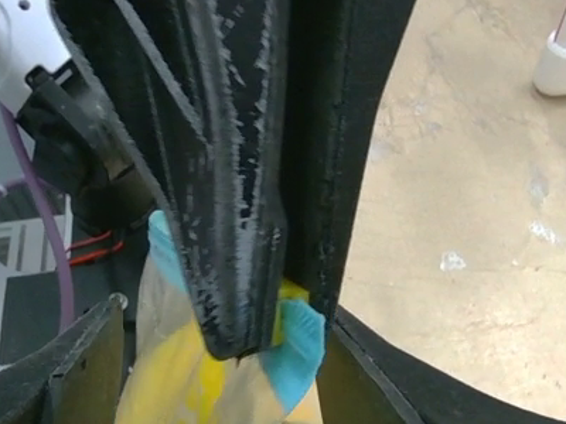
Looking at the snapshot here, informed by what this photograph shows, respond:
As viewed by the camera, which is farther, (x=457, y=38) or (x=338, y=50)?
(x=457, y=38)

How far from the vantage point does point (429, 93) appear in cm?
52.5

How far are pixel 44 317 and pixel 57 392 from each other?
13.83 inches

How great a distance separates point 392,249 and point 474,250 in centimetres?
5.6

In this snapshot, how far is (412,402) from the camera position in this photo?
80 mm

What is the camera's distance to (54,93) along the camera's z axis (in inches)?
12.51

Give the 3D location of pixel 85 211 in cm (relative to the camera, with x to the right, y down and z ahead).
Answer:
(-13.8, 0.0, 41.7)

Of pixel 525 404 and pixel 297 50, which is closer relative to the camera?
pixel 297 50

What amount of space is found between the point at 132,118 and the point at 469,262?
36.0cm

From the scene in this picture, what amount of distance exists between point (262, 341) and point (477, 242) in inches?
14.58

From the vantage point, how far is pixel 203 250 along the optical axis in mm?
95

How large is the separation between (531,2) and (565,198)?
227 millimetres

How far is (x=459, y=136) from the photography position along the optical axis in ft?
1.633

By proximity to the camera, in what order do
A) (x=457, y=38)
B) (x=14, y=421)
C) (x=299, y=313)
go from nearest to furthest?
(x=14, y=421) < (x=299, y=313) < (x=457, y=38)

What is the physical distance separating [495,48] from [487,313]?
25.9 cm

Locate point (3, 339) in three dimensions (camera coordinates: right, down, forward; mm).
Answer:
(-182, 83, 385)

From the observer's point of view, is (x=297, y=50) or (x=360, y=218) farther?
(x=360, y=218)

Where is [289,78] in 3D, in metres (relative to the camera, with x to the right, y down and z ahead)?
(0.001, -0.019, 0.089)

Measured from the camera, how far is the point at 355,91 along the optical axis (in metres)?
0.088

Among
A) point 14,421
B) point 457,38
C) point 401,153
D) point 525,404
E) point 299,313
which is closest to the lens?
point 14,421

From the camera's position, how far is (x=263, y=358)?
0.102 meters

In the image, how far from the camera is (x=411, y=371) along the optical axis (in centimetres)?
9.4

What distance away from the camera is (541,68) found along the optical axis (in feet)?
1.637
